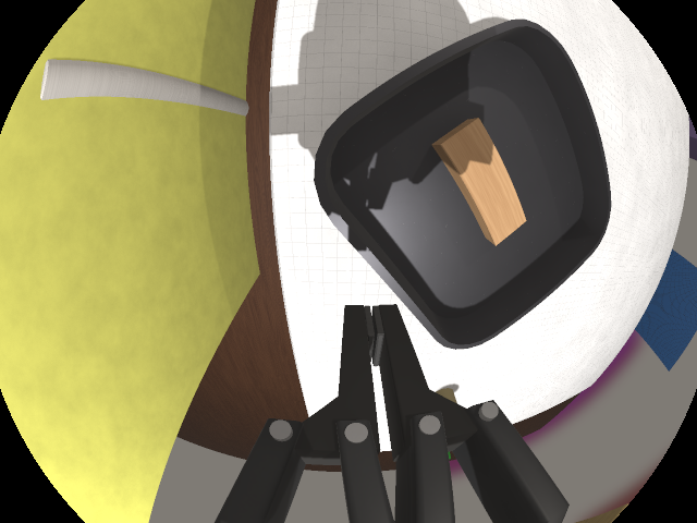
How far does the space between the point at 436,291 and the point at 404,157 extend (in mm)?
97

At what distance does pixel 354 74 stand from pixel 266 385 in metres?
1.762

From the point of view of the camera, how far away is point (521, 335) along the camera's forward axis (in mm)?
196

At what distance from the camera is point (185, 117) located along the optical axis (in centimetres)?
37.1

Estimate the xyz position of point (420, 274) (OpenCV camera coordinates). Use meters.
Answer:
(0.050, 0.009, 0.155)

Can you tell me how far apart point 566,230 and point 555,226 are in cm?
1.9

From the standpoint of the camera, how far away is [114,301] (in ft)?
0.787

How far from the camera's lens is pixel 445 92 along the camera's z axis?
9.9 cm

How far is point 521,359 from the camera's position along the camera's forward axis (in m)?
0.219

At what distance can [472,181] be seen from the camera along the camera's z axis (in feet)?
0.361

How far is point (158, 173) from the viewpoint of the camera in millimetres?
333

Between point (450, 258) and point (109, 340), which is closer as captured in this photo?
point (450, 258)

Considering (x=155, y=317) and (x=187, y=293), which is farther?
(x=187, y=293)

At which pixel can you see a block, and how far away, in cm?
[481, 179], 10.9 cm

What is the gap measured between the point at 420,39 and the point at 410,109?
5.0 cm

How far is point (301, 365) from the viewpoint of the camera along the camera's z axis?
0.207 m

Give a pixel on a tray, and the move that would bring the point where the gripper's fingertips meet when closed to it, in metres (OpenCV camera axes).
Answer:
(431,204), offset (0.043, -0.057, 0.050)

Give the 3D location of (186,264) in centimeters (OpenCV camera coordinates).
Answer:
(-39.2, 0.7, 46.5)
